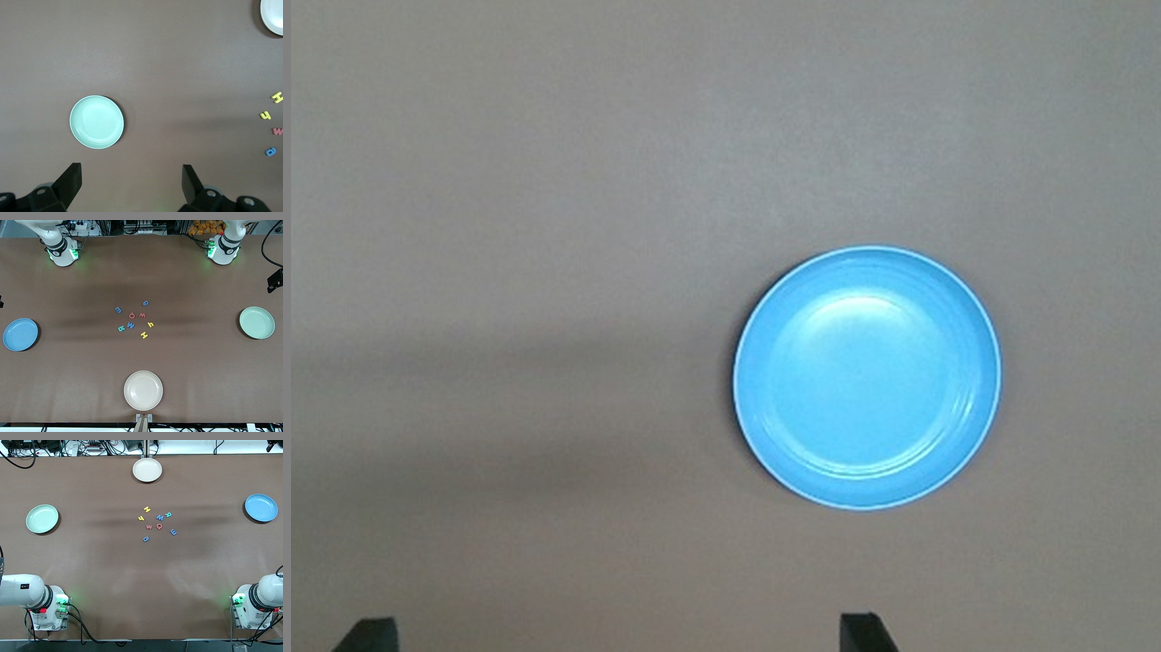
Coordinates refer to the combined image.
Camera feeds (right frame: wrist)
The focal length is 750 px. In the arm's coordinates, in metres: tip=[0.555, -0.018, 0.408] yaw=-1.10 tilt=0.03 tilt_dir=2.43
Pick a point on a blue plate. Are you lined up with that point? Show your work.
Blue plate: at (865, 376)
Spot straight below the gripper: (665, 363)
Offset right in the picture ≈ 0.152 m
Offset up in the picture ≈ -0.011 m
Picture right, in the arm's axes = (cos(yaw), sin(yaw)) = (cos(-1.10), sin(-1.10)) = (0.454, -0.891)
Picture up, in the arm's axes = (-sin(yaw), cos(yaw)) = (0.891, 0.454)
Move = offset right * picture right + offset up * picture up = 0.152 * (0.454, -0.891) + (-0.011) * (0.891, 0.454) = (0.059, -0.140) m
Target = tip + move = (0.555, -0.018) + (0.059, -0.140) = (0.614, -0.158) m
Length of the move = sqrt(0.059^2 + (-0.140)^2) = 0.152 m
Lined up (within 0.02 m)? 0.152 >= 0.02, so no
